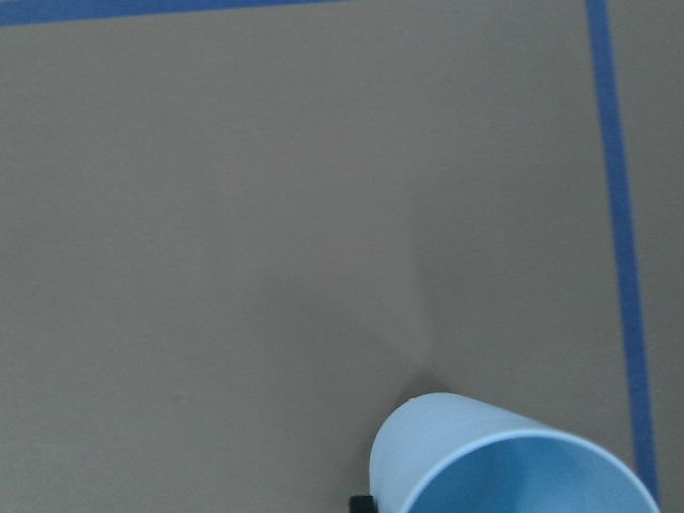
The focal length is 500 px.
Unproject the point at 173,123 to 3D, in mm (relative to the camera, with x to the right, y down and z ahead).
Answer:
(-71, -57, 209)

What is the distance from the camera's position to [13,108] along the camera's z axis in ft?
0.661

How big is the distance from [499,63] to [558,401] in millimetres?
159

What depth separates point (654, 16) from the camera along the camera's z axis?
0.235 metres

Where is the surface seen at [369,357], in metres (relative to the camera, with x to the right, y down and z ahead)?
(0.012, 0.044, 0.221)

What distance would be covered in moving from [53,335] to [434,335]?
162mm

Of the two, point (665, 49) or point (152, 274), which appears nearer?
point (152, 274)

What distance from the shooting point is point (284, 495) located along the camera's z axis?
0.216 metres

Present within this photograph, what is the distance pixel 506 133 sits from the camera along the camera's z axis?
8.94 inches

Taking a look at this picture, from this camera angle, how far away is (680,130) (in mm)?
237

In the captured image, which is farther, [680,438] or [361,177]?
[680,438]

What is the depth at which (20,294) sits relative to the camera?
203mm

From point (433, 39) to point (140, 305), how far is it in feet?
0.568

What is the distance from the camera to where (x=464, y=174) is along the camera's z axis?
22.5 centimetres

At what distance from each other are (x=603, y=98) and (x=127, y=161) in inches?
8.53

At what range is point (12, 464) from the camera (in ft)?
0.668

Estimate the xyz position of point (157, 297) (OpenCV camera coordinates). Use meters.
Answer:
(-0.078, 0.017, 0.210)

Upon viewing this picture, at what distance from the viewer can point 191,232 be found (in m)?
0.211

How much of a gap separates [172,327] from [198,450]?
0.054 metres

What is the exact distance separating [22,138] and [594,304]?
26.1cm
